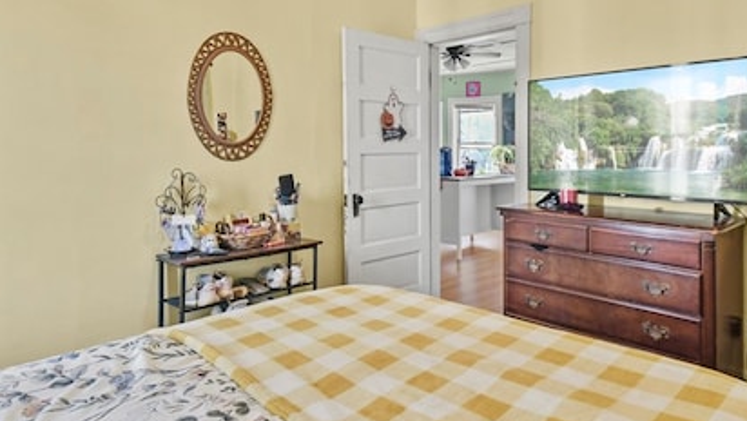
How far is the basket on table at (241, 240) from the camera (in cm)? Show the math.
Endpoints: (220, 244), (270, 234)
Physical size: about 27.7 cm
Size in the image = sqrt((270 - 220)^2 + (244 - 234)^2) = 51 px
Focal length: about 520 px
Distance = focal length * physical size / size in the image = 520 * 27.7 / 51 = 282.4 cm
